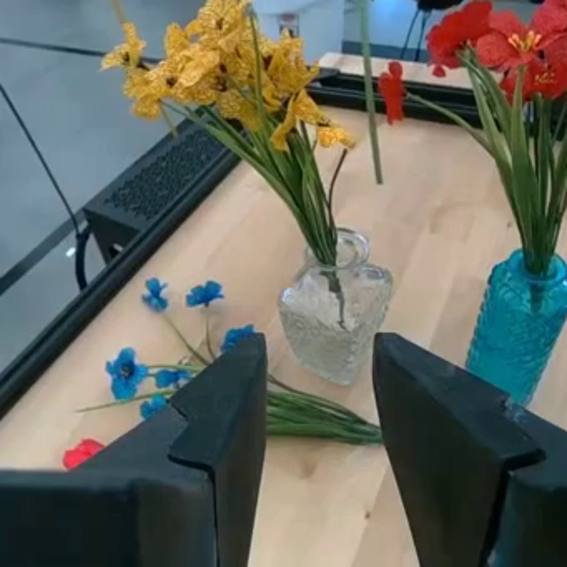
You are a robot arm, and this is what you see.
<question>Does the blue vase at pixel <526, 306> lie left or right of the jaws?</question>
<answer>Right</answer>
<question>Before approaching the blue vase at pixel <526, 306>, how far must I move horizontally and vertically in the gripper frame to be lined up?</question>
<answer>14.9 centimetres right / 7.9 centimetres down</answer>
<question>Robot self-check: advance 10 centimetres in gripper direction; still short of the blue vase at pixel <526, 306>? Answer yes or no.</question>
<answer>Yes</answer>
